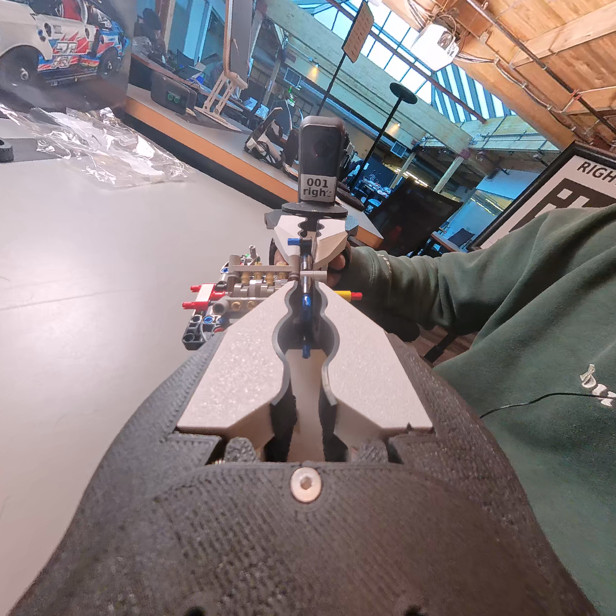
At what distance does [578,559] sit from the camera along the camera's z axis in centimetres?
17.5

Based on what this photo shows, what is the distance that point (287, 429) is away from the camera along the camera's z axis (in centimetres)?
19.4

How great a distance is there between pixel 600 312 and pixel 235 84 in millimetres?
1308

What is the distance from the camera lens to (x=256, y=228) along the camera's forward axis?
0.48 metres

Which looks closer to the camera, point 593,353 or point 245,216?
point 593,353

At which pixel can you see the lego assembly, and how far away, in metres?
[254,282], 0.163 metres

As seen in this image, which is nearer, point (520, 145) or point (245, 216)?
point (245, 216)

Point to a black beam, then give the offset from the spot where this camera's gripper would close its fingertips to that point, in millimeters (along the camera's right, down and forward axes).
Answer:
[305,303], offset (-1, 12, -14)

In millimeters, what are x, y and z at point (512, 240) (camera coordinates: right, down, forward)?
(284, -93, 358)

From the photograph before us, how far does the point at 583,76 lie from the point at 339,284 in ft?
18.84

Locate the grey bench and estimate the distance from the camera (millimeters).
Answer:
(100, 267), 231 millimeters

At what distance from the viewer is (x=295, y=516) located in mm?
46

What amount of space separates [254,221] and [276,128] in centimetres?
38.5

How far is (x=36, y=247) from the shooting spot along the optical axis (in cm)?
21.4

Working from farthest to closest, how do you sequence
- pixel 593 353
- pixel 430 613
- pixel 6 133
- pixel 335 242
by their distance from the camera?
pixel 6 133 → pixel 593 353 → pixel 335 242 → pixel 430 613

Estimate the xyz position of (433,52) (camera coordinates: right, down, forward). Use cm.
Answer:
(180.0, -366.6, 371.3)

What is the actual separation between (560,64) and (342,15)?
11.513 ft

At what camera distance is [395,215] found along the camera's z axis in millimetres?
1217

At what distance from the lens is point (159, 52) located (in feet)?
9.84

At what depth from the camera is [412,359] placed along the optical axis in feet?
0.28
